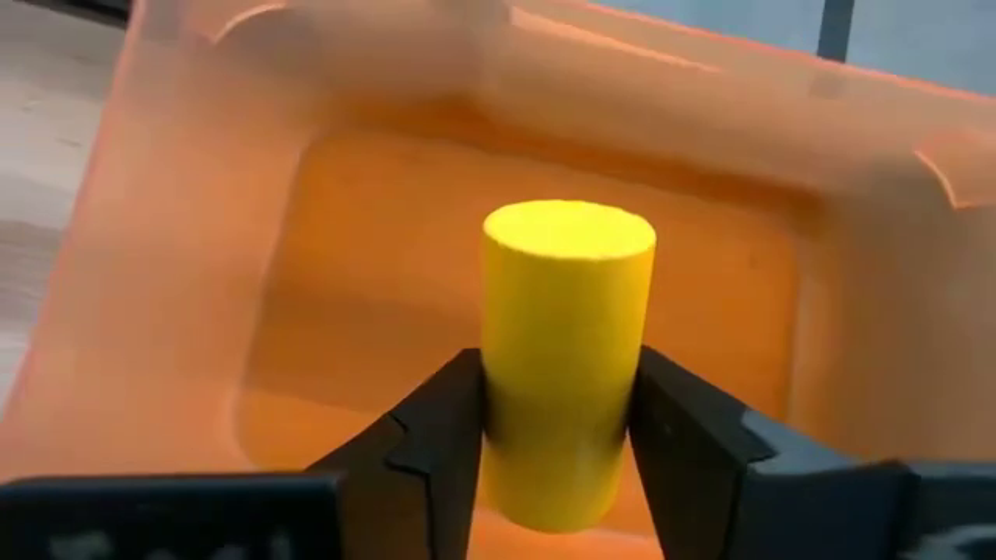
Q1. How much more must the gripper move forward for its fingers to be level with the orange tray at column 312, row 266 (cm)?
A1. 5.2 cm

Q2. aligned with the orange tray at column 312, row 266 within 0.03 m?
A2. no

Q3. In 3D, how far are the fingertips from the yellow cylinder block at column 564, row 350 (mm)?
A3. 29 mm

